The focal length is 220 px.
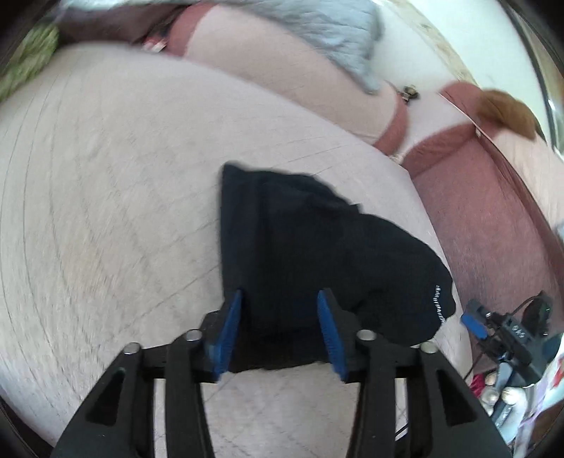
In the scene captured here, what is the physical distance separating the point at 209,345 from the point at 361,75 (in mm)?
643

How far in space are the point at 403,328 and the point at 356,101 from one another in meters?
0.588

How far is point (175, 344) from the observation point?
0.065 m

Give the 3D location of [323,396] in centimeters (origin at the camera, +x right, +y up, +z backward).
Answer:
(3.8, -14.4, -15.4)

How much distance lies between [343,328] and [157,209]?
17.8 cm

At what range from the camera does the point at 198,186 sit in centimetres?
21.1

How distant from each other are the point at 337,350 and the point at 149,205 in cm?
18.6

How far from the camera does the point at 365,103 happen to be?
0.515 m

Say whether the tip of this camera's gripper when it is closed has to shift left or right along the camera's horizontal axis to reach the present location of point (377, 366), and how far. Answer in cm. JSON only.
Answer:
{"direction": "right", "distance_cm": 3.1}

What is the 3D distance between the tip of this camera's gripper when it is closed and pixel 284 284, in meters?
0.025

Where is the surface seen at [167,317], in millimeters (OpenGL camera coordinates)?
(-82, -59, -134)

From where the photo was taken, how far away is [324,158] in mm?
375

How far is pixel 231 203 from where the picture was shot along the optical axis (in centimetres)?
18.7

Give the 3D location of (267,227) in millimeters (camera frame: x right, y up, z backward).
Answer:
(-11, 8, -177)

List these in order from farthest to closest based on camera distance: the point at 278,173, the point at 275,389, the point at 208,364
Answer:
the point at 278,173
the point at 275,389
the point at 208,364

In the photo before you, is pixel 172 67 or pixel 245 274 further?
pixel 172 67

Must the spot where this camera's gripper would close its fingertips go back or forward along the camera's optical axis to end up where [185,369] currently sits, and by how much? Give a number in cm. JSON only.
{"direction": "back", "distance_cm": 7.6}

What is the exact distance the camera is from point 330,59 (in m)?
0.424

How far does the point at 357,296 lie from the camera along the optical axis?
0.180 metres

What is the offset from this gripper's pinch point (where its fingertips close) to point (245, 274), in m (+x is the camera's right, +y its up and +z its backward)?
(-0.023, 0.009, -0.013)

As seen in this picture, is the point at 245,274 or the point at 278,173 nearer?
the point at 245,274

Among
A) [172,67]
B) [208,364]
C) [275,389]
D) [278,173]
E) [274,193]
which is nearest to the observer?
[208,364]

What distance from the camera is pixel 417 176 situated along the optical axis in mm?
720

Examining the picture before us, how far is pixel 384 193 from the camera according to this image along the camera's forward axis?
0.436 meters

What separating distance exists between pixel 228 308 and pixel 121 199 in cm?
15.2

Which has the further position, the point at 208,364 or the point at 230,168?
the point at 230,168

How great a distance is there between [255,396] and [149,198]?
0.193m
